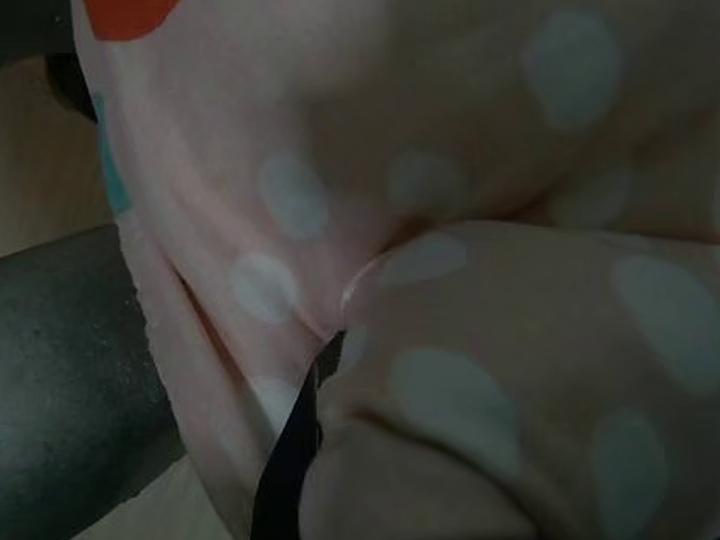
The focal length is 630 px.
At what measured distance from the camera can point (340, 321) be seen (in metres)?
0.093

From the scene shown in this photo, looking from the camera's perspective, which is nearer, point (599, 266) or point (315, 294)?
point (599, 266)

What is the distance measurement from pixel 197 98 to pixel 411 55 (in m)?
0.042

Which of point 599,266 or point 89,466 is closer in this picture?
point 599,266

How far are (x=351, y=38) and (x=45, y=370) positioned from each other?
14.4 centimetres

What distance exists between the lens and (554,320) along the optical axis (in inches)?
2.54

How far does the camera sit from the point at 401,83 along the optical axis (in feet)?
0.248

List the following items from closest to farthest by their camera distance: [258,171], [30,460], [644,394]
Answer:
[644,394] < [258,171] < [30,460]

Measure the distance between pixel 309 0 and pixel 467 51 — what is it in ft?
0.067

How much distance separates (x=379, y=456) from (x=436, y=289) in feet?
0.065

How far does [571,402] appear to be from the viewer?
62 millimetres

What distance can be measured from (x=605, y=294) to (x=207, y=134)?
64 mm

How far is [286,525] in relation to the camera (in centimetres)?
6.2

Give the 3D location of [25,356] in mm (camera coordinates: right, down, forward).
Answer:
(-94, 24, 173)

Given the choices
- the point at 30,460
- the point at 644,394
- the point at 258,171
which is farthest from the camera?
the point at 30,460

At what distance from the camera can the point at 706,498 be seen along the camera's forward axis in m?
0.068

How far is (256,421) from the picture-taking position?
108mm

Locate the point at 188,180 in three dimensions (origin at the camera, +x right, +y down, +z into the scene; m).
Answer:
(-0.027, -0.014, 0.100)

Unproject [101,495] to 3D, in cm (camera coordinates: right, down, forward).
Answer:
(-7.7, 6.7, 18.4)

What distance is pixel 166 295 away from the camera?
0.115 meters

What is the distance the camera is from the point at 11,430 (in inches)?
6.51

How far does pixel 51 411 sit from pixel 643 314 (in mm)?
159

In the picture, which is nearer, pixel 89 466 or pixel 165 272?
pixel 165 272
